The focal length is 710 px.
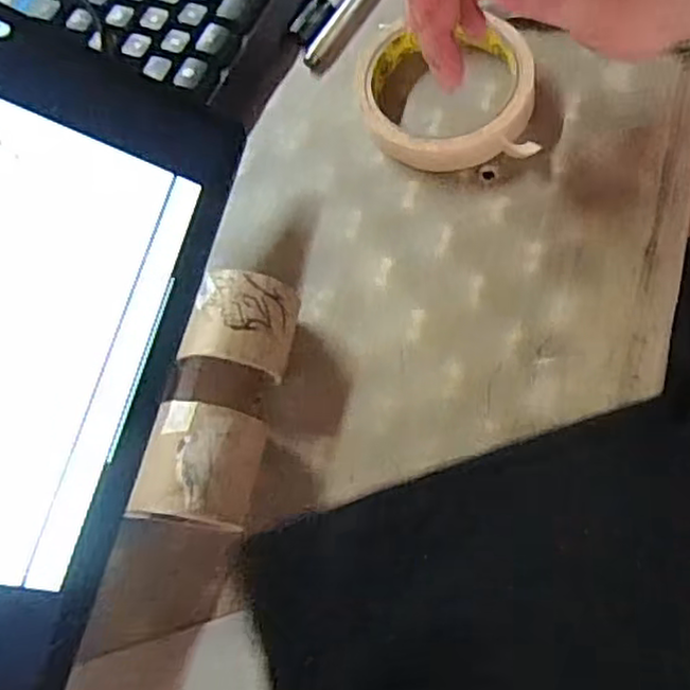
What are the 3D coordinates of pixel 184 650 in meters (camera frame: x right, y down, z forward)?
(-0.057, 0.117, 0.306)

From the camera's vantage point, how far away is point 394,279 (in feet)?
1.125

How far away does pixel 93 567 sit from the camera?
0.953ft

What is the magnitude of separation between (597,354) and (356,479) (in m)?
0.118

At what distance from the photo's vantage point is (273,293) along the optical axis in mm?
317

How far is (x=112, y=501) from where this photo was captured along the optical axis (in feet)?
0.970

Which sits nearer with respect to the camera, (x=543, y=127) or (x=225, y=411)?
(x=225, y=411)

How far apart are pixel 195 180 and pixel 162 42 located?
112 mm

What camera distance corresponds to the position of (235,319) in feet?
1.011

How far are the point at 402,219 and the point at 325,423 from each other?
0.351ft

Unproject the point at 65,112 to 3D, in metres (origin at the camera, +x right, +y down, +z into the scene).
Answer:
(-0.110, -0.097, 0.315)

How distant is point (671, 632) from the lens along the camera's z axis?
0.430 meters

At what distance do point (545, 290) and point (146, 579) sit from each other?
20.7 centimetres

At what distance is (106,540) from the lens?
294mm

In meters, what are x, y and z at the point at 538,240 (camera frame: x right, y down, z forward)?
(0.094, -0.051, 0.327)

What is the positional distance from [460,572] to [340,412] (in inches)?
7.37

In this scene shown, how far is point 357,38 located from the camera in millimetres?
398

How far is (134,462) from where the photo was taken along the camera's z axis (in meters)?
0.301

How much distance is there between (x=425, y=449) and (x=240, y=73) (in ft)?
0.748
